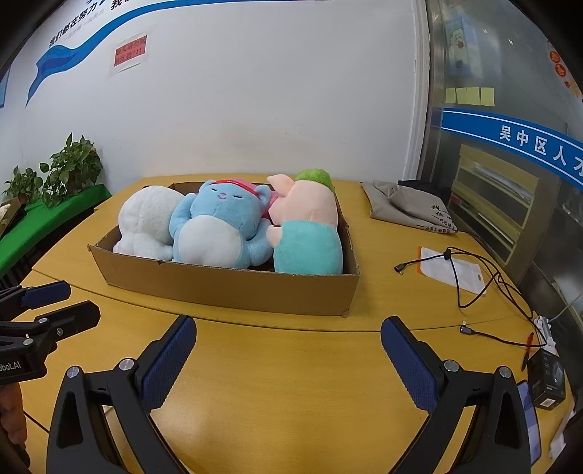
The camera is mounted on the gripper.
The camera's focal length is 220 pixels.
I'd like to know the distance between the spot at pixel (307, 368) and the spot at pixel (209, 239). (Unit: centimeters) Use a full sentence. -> The direct distance between the spot at pixel (307, 368) and the spot at pixel (209, 239) works out to 21.8 centimeters.
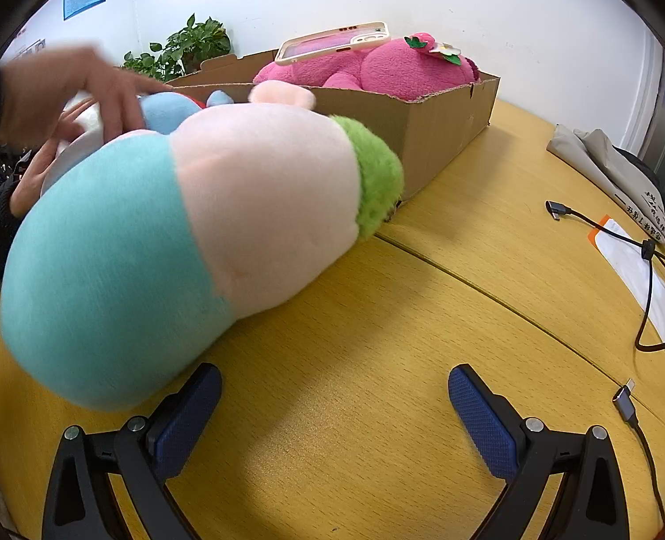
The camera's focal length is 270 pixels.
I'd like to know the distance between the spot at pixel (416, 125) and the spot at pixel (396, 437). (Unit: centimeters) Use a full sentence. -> The direct distance between the spot at pixel (416, 125) and the spot at pixel (396, 437) works out to 15.3 centimeters.
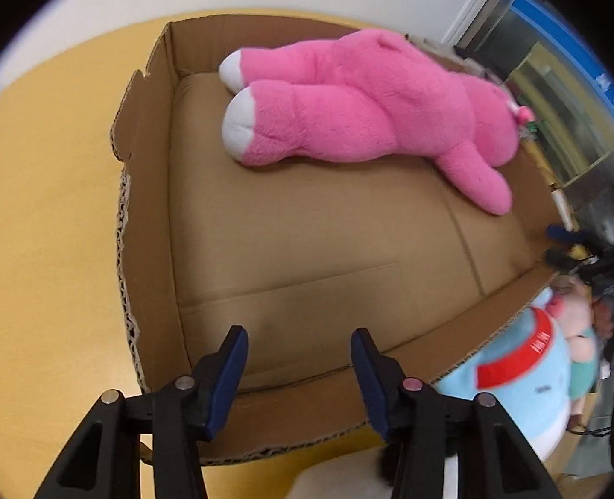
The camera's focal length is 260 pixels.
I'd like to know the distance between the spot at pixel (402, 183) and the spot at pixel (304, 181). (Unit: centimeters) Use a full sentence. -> The direct distance between the spot at pixel (402, 183) and the spot at pixel (304, 181) works out to 9.6 centimeters.
